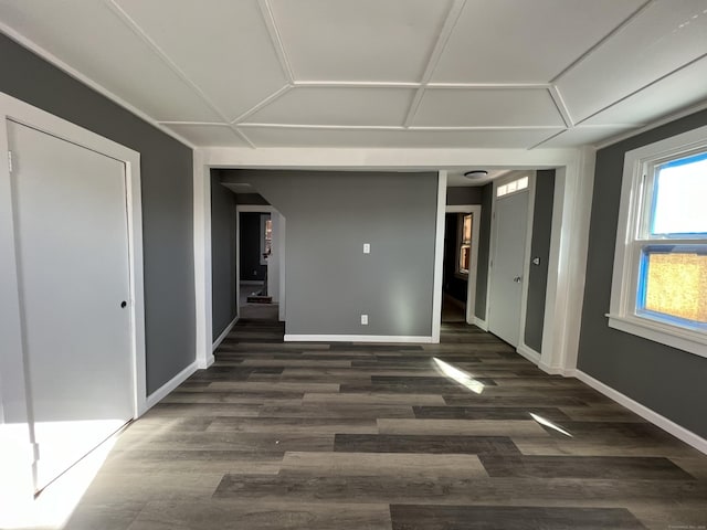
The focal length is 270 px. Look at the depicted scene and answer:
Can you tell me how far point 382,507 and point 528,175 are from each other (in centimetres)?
375

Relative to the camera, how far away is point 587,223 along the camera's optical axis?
2.76 metres

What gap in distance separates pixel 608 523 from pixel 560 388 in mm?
1496

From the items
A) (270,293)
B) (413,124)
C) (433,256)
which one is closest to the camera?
(413,124)

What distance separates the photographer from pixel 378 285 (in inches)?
145

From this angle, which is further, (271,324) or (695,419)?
(271,324)

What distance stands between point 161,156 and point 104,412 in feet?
6.57

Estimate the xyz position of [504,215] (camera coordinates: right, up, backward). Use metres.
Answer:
(2.22, 0.72, -3.96)

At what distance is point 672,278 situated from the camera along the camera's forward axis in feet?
6.84

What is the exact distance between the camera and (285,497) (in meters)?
1.45

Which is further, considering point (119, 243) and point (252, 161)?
point (252, 161)

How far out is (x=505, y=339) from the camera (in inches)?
152

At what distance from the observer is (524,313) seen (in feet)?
11.3

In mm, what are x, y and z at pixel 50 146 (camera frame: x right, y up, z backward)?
(-1626, 637, -1444)

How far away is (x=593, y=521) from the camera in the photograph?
4.42ft

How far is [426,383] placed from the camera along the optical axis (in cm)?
267

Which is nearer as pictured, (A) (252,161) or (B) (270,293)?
(A) (252,161)

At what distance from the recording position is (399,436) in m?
1.93

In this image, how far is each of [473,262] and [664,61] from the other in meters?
3.52

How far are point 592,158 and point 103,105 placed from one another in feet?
13.5

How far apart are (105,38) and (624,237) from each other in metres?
3.81

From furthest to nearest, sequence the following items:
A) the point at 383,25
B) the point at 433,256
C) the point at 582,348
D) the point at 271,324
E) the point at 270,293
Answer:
the point at 270,293 > the point at 271,324 > the point at 433,256 > the point at 582,348 > the point at 383,25

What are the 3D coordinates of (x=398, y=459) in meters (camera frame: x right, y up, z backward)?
(0.28, -1.24, -1.72)
